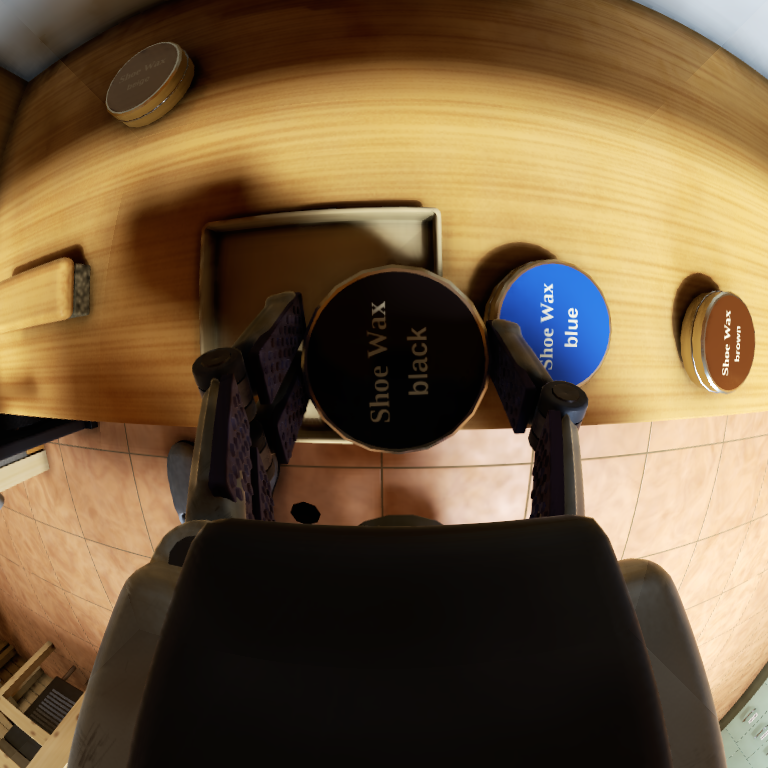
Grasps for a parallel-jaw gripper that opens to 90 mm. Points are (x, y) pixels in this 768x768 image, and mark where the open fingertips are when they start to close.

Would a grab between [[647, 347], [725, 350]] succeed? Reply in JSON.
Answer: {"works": false, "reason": "finger_hits_object"}

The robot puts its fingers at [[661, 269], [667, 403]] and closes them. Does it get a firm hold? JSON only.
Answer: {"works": false, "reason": "misses"}

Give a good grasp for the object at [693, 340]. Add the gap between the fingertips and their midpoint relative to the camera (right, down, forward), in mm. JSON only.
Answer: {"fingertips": [[708, 401], [712, 278]], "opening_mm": 90, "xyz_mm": [238, -32, 185]}

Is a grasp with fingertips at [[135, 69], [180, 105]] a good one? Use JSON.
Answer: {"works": true}

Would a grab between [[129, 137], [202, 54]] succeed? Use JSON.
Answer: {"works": true}

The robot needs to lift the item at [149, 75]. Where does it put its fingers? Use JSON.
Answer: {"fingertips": [[114, 130], [197, 48]]}

